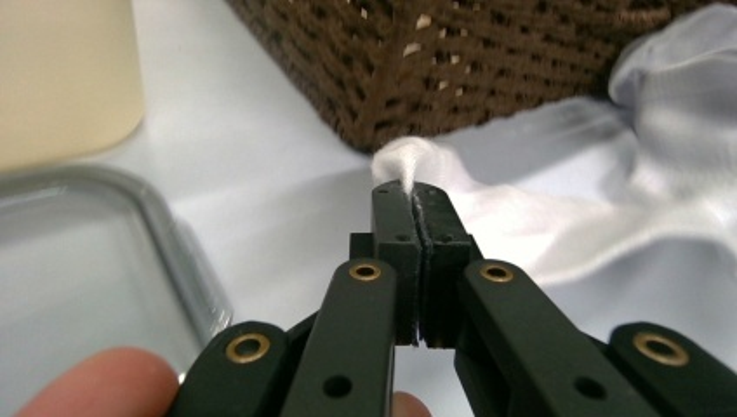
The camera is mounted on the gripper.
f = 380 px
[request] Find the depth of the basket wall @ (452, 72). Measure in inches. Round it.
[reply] 6
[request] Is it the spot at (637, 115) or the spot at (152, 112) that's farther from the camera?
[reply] spot at (637, 115)
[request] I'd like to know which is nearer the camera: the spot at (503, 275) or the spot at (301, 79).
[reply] spot at (503, 275)
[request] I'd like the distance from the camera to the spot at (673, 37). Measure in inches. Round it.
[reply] 10
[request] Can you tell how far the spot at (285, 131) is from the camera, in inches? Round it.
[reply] 7
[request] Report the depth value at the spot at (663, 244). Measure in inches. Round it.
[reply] 8
